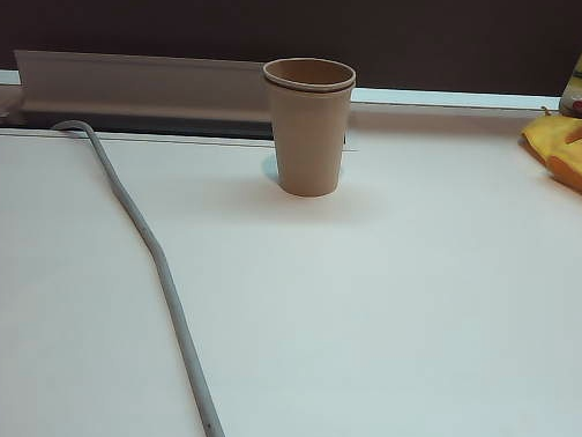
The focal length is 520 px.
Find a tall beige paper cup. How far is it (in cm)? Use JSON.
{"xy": [308, 89], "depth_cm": 39.9}
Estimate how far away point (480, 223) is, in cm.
44.0
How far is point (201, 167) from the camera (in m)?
0.50
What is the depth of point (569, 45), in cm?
63.2
